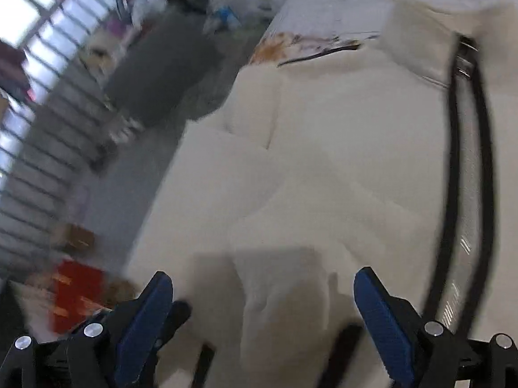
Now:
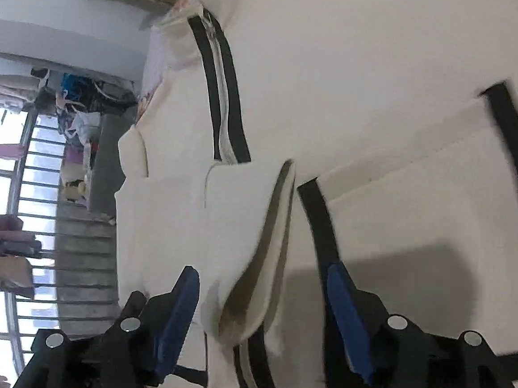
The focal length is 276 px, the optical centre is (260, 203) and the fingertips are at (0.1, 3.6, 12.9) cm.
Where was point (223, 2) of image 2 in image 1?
[506, 64]
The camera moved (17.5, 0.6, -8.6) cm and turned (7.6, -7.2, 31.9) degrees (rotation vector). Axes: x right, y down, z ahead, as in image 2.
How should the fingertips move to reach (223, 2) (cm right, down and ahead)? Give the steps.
Match in image 1: (506, 64)
Lens distortion: too large to triangulate
Depth ≈ 22.2 cm
Right of the camera ≈ -3.7 cm
Down from the camera ≈ -20.4 cm
Offset = (right, down, depth) − fingertips = (-3.7, -20.4, 22.2) − (0.1, 3.6, 12.9) = (-3.8, -24.0, 9.3) cm
Would the fingertips close on that exact spot? no
